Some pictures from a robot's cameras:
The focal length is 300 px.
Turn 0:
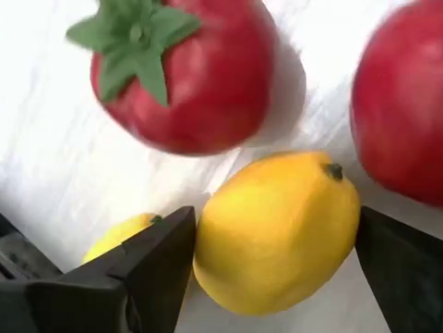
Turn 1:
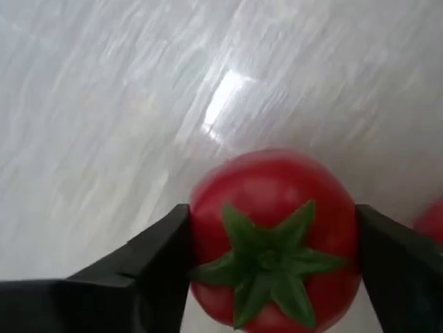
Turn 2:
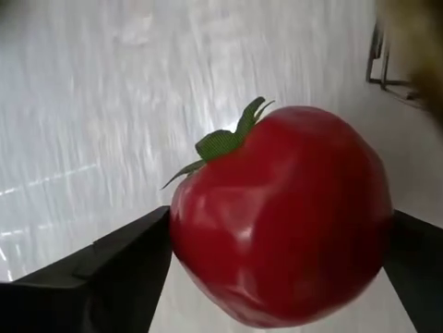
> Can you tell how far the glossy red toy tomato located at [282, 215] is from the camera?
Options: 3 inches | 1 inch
3 inches
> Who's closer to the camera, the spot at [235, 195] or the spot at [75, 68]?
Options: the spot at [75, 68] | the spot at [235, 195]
the spot at [235, 195]
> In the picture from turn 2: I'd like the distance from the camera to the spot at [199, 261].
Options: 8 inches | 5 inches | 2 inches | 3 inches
3 inches
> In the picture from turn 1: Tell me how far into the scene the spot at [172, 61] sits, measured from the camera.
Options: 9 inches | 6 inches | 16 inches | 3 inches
6 inches
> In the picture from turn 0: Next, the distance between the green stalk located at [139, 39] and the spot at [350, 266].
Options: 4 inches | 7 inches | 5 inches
5 inches
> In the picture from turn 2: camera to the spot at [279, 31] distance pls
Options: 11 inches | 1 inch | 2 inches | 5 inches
5 inches
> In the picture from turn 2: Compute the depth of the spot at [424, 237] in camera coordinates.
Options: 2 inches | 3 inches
3 inches
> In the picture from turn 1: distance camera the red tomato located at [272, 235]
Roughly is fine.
3 inches
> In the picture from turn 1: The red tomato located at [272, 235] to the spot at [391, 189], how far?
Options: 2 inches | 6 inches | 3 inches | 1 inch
3 inches
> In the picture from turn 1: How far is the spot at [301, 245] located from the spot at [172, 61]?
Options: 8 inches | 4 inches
4 inches
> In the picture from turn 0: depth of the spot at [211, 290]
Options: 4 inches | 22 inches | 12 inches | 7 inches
4 inches
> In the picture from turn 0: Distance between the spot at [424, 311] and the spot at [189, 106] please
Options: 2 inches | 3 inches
3 inches
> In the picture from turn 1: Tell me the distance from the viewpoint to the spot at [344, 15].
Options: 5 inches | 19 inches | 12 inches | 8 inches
5 inches
